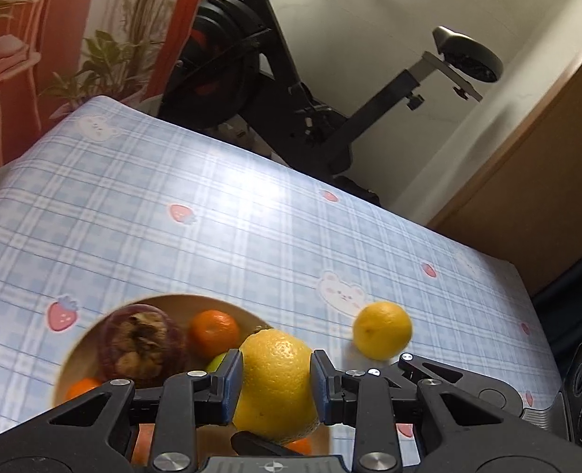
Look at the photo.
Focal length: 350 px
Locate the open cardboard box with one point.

not found

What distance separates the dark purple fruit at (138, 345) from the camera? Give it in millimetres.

170 mm

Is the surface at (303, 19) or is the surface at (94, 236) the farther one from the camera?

the surface at (303, 19)

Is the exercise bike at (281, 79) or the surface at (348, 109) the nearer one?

the exercise bike at (281, 79)

